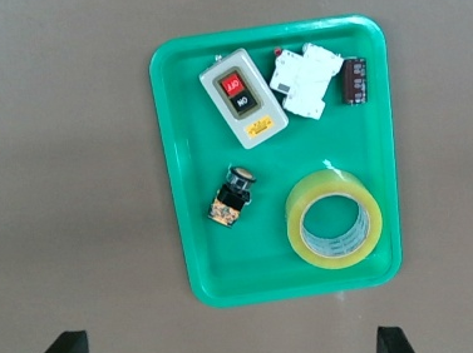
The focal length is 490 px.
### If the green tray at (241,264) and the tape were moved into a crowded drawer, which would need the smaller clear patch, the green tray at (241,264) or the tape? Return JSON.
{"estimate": "the tape"}

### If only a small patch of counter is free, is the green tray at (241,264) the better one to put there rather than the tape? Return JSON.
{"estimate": "no"}

